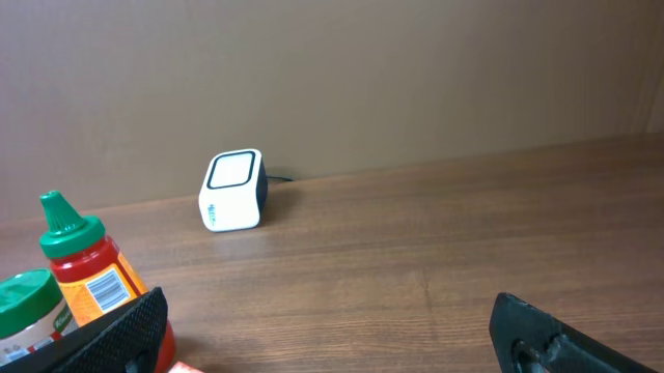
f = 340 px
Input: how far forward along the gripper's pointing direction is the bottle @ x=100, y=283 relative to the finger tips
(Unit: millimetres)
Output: Approximately 127 millimetres.
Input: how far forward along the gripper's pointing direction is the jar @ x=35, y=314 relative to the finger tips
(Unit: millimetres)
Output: Approximately 143 millimetres.
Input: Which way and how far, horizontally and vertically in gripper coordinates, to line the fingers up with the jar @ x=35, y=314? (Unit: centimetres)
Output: 25.5 centimetres left, 15.1 centimetres down.
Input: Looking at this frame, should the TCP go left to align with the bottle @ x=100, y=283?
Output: Yes.
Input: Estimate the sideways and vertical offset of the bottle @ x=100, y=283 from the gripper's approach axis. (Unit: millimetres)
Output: 175 millimetres left, 103 millimetres down.
